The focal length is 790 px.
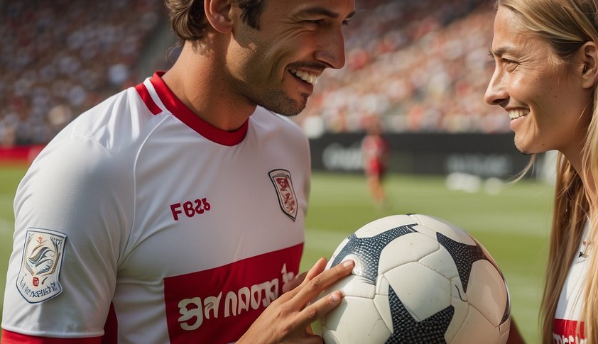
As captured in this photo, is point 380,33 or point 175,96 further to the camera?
point 380,33

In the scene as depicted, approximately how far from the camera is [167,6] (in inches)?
107

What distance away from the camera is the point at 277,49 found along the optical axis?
255 centimetres

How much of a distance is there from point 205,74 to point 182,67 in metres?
0.09

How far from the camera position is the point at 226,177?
103 inches

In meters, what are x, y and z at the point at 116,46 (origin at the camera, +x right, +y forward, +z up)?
(-9.44, 41.61, 6.52)

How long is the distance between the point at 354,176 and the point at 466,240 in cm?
2391

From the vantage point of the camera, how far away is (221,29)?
2573mm

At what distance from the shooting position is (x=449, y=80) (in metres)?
29.6

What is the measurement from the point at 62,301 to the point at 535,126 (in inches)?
55.0

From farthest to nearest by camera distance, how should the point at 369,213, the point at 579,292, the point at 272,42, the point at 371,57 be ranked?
the point at 371,57, the point at 369,213, the point at 272,42, the point at 579,292

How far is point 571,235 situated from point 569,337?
33 cm

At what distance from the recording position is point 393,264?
7.35ft

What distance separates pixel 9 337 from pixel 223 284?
24.7 inches

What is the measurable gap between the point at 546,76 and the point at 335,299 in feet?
2.76

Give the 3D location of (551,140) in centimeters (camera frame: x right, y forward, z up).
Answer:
(71, 221, 9)

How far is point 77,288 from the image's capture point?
2.25m

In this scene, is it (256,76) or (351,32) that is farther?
(351,32)

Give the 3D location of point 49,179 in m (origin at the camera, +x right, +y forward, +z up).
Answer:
(-0.68, 2.24, -0.02)

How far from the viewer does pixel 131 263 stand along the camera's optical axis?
7.80ft

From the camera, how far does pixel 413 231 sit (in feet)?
7.73

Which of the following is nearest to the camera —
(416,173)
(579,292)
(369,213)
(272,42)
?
(579,292)
